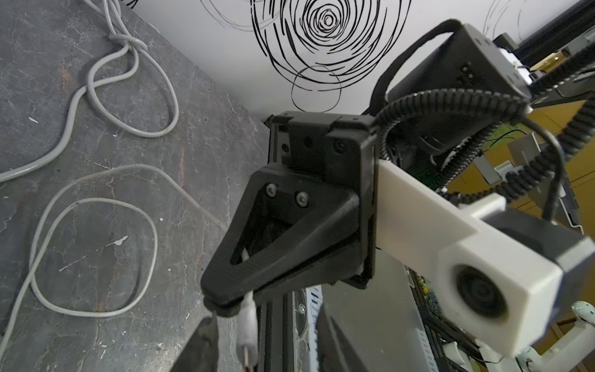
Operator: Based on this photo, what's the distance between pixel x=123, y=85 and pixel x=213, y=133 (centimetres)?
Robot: Approx. 15.7 centimetres.
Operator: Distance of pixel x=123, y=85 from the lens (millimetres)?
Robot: Approx. 386 millimetres.
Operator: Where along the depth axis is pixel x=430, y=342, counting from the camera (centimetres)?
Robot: Approx. 72.9 centimetres.
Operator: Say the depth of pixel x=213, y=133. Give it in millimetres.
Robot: Approx. 493 millimetres.
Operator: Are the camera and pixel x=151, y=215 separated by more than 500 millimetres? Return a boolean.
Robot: False
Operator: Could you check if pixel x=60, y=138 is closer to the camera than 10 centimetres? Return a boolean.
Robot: False
